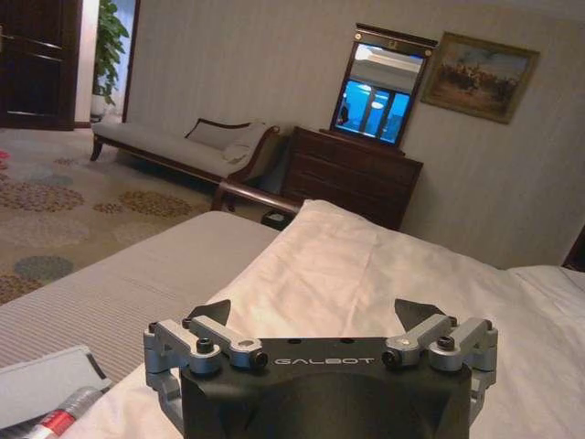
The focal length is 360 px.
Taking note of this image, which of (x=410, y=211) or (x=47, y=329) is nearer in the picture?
(x=47, y=329)

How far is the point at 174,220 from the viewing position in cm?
270.5

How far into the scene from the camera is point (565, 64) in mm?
3014

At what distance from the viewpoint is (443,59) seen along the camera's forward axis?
3219mm

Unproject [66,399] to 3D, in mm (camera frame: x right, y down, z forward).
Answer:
(-385, 294, 603)

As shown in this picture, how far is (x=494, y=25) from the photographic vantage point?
10.070ft

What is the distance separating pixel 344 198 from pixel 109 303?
2.51 metres

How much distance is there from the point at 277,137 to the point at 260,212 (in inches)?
29.16

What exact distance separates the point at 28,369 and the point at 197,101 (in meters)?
3.63

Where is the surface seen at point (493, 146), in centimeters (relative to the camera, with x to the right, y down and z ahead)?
(183.1, -72.0, 329.4)

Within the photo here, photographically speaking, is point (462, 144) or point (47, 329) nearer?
point (47, 329)

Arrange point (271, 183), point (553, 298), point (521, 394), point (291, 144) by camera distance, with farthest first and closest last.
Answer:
point (271, 183)
point (291, 144)
point (553, 298)
point (521, 394)

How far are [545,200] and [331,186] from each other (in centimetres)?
197.9

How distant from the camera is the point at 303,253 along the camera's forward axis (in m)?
1.17

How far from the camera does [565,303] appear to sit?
1308 mm

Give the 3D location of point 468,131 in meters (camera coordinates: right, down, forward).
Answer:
(1.613, -0.867, 3.315)

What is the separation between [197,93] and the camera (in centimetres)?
386.0

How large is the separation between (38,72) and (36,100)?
11.55 inches

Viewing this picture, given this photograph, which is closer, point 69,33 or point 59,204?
point 59,204

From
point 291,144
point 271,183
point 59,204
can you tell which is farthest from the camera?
point 271,183

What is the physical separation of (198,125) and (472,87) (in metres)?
2.71

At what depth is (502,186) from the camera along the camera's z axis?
3.35 metres

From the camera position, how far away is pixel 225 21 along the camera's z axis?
142.25 inches
